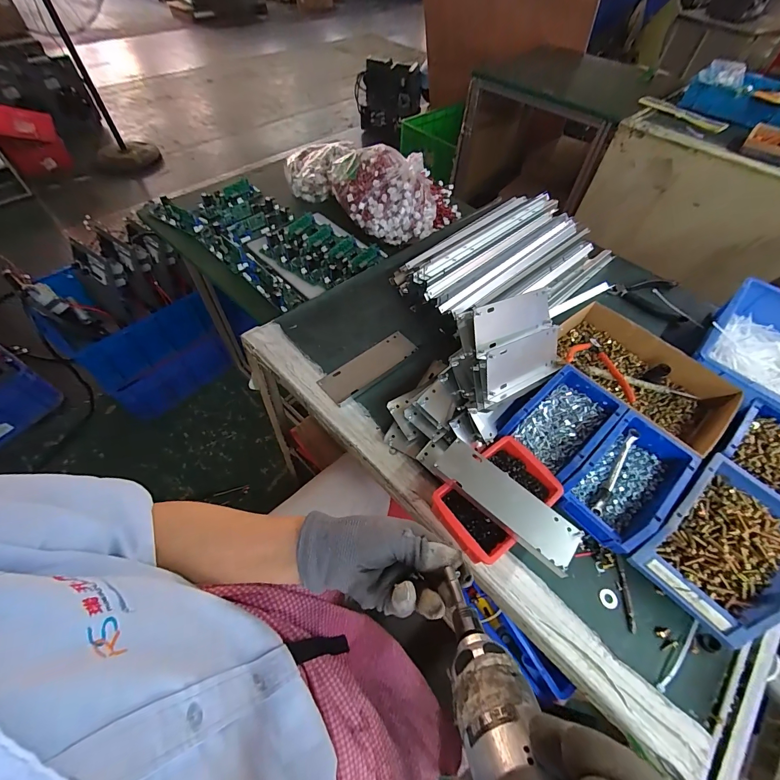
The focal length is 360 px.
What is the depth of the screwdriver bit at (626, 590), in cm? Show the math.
Endpoints: (617, 555), (633, 634)
True size: about 9.7 cm
Size in the image = sqrt((633 - 617)^2 + (634 - 555)^2) = 81 px
Distance from the camera = focal length * true size / size in the image = 360 * 9.7 / 81 = 43.1 cm
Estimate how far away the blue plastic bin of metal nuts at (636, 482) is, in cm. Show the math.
Endpoints: (673, 438), (590, 535)
True size: about 16.9 cm
Size in the image = sqrt((673 - 590)^2 + (535 - 438)^2) = 128 px
Distance from the camera = focal length * true size / size in the image = 360 * 16.9 / 128 = 47.5 cm
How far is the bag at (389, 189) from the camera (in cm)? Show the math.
Endpoints: (332, 193), (433, 193)
True size: about 24.8 cm
Size in the image = 433 - 332 = 101 px
Distance from the camera = focal length * true size / size in the image = 360 * 24.8 / 101 = 88.4 cm
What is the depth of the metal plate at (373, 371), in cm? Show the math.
Endpoints: (326, 394), (410, 341)
True size: about 16.7 cm
Size in the image = sqrt((410 - 326)^2 + (394 - 341)^2) = 99 px
Distance from the camera = focal length * true size / size in the image = 360 * 16.7 / 99 = 60.7 cm
